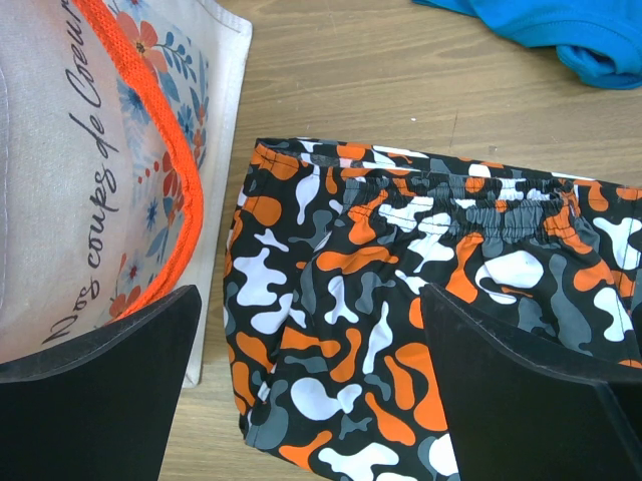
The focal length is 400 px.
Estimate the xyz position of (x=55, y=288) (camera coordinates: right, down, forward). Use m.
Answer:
(-0.120, 0.020, 0.174)

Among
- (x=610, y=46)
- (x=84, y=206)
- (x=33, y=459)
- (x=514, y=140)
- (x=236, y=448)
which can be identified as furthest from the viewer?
(x=236, y=448)

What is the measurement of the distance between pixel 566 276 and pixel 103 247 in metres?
0.279

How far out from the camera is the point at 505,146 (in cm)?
30.9

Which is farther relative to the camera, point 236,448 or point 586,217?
point 236,448

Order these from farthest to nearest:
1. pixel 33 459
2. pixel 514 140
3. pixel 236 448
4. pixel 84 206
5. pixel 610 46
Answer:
1. pixel 236 448
2. pixel 514 140
3. pixel 610 46
4. pixel 84 206
5. pixel 33 459

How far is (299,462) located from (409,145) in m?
0.270

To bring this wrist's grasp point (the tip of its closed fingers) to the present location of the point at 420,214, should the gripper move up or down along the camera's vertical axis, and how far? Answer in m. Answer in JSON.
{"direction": "up", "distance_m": 0.040}

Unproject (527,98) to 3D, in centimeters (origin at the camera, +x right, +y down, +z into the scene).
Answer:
(16.0, -11.4, 30.8)

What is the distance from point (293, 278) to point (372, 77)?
0.606 feet

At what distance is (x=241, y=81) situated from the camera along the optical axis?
361 mm

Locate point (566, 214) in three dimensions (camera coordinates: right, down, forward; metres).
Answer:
(0.159, -0.018, 0.257)

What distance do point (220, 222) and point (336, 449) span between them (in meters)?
0.215

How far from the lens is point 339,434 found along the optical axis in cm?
30.9

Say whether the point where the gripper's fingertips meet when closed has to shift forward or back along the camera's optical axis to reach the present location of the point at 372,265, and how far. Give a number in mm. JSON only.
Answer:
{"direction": "forward", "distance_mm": 148}

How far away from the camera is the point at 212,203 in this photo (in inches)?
14.06

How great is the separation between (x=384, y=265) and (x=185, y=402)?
223mm

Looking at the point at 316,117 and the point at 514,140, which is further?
the point at 316,117

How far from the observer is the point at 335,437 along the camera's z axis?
30.9 cm

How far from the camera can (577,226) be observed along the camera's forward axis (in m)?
0.267

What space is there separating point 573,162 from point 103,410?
0.333 meters

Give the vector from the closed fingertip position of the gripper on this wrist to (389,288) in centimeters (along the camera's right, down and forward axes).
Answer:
(5.4, 1.3, 13.8)

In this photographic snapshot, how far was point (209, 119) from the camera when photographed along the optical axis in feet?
1.151

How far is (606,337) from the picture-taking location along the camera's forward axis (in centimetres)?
25.9

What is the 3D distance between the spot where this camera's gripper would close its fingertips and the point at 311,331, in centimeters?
17.2

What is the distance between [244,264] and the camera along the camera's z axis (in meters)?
0.328

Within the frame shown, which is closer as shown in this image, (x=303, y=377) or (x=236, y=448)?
(x=303, y=377)
